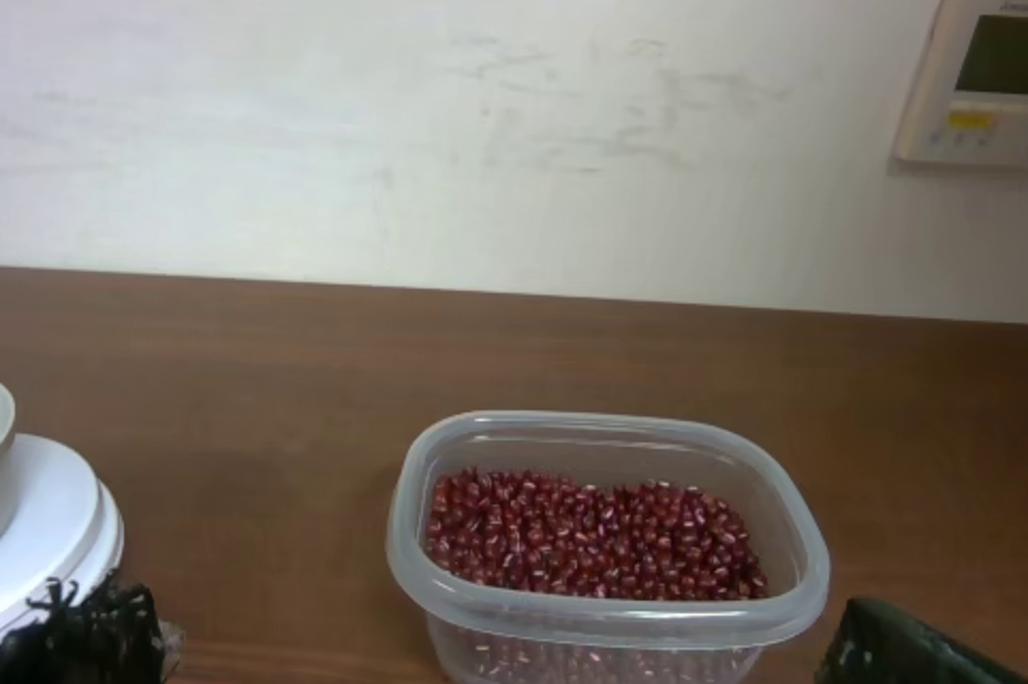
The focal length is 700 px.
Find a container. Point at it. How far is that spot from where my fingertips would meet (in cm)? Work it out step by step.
Where the fingertips would meet: pixel (501, 626), depth ≈ 9.5 cm
Container: pixel (543, 648), depth ≈ 24.1 cm
Ahead = object depth − fingertip depth = 24.1 − 9.5 = 14.6 cm
Right of the fingertips ≈ 1.5 cm
Down from the fingertips ≈ 6.2 cm
Straight-line distance = √(ahead² + right² + down²) = √(14.6² + 1.5² + 6.2²) = 15.9 cm
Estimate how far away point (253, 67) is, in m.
0.535
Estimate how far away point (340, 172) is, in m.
0.575
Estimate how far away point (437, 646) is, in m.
0.266
